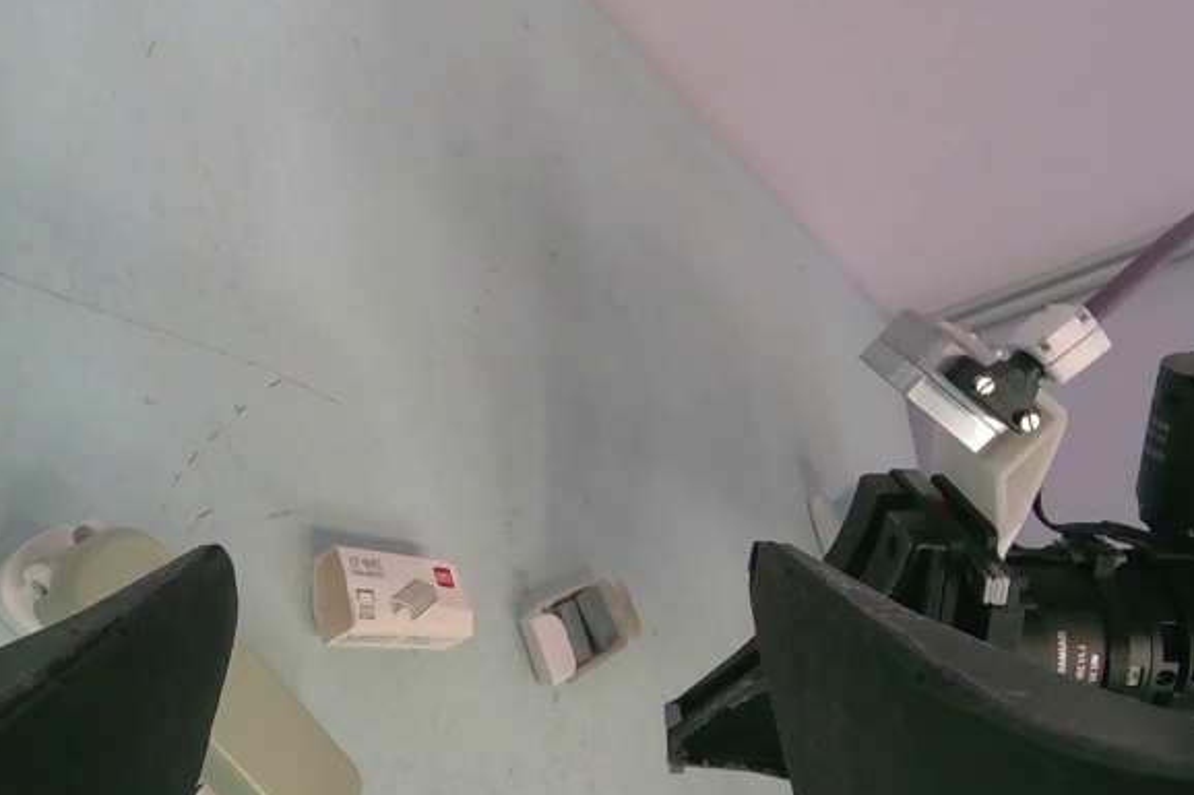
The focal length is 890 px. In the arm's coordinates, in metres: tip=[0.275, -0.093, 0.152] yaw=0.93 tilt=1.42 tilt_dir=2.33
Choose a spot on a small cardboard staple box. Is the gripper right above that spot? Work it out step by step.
Small cardboard staple box: pixel (389, 597)
Where the gripper would land: (95, 688)
Offset right in the image ≈ 0.082 m
Offset up in the image ≈ 0.039 m
Image right, in the arm's axes = (cos(yaw), sin(yaw)) = (cos(0.93), sin(0.93)) = (0.598, 0.802)
Image up, in the arm's axes = (-sin(yaw), cos(yaw)) = (-0.802, 0.598)
Move = offset right * image right + offset up * image up = 0.082 * (0.598, 0.802) + 0.039 * (-0.802, 0.598) = (0.018, 0.089) m
Goal = tip + move = (0.275, -0.093) + (0.018, 0.089) = (0.293, -0.004) m
Length of the move = sqrt(0.018^2 + 0.089^2) = 0.091 m
Lined up (within 0.02 m)? 0.091 >= 0.02, so no
